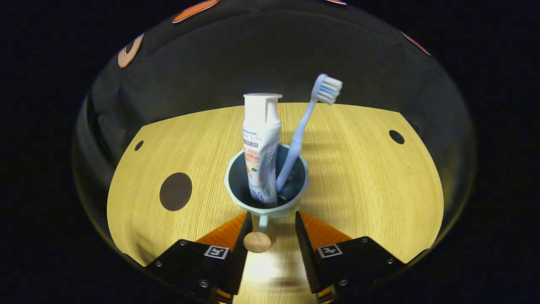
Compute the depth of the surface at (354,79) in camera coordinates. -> 23.6 cm.
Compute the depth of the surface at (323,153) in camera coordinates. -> 24.3 cm.
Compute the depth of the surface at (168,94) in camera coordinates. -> 29.0 cm.
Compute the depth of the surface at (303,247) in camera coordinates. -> 8.6 cm.
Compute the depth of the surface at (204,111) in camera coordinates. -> 37.8 cm.
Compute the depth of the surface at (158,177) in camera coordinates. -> 23.8 cm.
